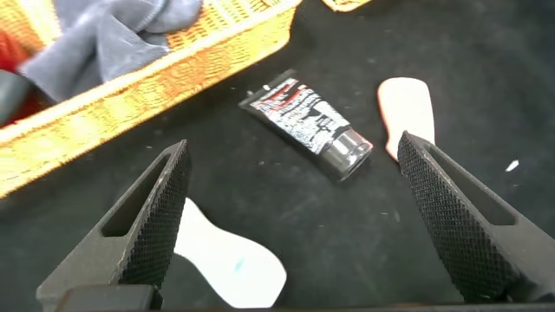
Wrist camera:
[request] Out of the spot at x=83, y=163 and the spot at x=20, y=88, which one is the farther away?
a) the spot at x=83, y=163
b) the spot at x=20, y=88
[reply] a
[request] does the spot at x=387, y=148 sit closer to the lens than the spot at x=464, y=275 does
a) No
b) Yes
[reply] a
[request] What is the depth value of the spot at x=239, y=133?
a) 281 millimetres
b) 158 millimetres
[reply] a
